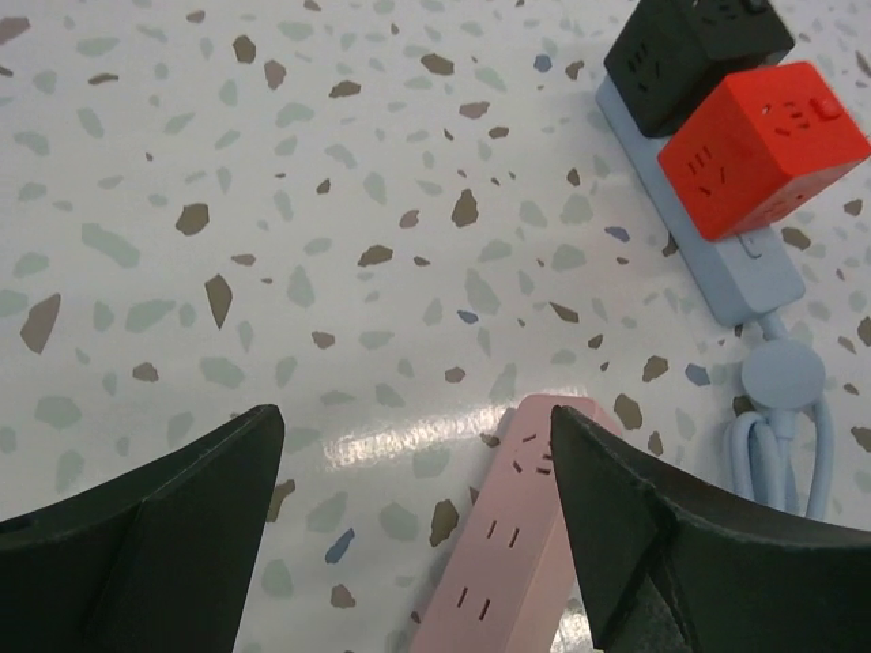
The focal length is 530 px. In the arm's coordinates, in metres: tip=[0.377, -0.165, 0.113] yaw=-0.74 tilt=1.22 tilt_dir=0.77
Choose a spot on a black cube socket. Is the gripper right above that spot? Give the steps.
Black cube socket: at (675, 48)
Where the gripper would land: (386, 464)
Offset right in the picture: about 0.132 m
Offset up in the picture: about 0.195 m
Picture right, in the arm's axes = (cos(yaw), sin(yaw)) = (cos(-0.74), sin(-0.74)) = (0.738, -0.674)
Picture up, in the arm's axes = (-sin(yaw), cos(yaw)) = (0.674, 0.738)
Move = offset right * picture right + offset up * picture up = 0.132 * (0.738, -0.674) + 0.195 * (0.674, 0.738) = (0.229, 0.055) m
Goal = tip + move = (0.377, -0.165) + (0.229, 0.055) = (0.606, -0.110) m
Length of the move = sqrt(0.229^2 + 0.055^2) = 0.236 m
Lined up (within 0.02 m)? 0.236 >= 0.02, so no
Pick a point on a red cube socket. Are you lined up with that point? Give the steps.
Red cube socket: at (772, 136)
Where the gripper would land: (386, 464)
Offset right in the picture: about 0.163 m
Offset up in the picture: about 0.136 m
Picture right, in the arm's axes = (cos(yaw), sin(yaw)) = (cos(-0.74), sin(-0.74)) = (0.738, -0.674)
Picture up, in the arm's axes = (-sin(yaw), cos(yaw)) = (0.674, 0.738)
Move = offset right * picture right + offset up * picture up = 0.163 * (0.738, -0.674) + 0.136 * (0.674, 0.738) = (0.212, -0.009) m
Goal = tip + move = (0.377, -0.165) + (0.212, -0.009) = (0.589, -0.174) m
Length of the move = sqrt(0.212^2 + (-0.009)^2) = 0.212 m
Lined up (within 0.02 m)? 0.212 >= 0.02, so no
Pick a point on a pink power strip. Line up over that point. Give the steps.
Pink power strip: at (500, 597)
Where the gripper would land: (386, 464)
Offset right in the picture: about 0.041 m
Offset up in the picture: about -0.052 m
Picture right, in the arm's axes = (cos(yaw), sin(yaw)) = (cos(-0.74), sin(-0.74)) = (0.738, -0.674)
Picture up, in the arm's axes = (-sin(yaw), cos(yaw)) = (0.674, 0.738)
Move = offset right * picture right + offset up * picture up = 0.041 * (0.738, -0.674) + (-0.052) * (0.674, 0.738) = (-0.005, -0.066) m
Goal = tip + move = (0.377, -0.165) + (-0.005, -0.066) = (0.372, -0.231) m
Length of the move = sqrt((-0.005)^2 + (-0.066)^2) = 0.066 m
Lined up before moving (within 0.02 m)? 0.066 >= 0.02, so no
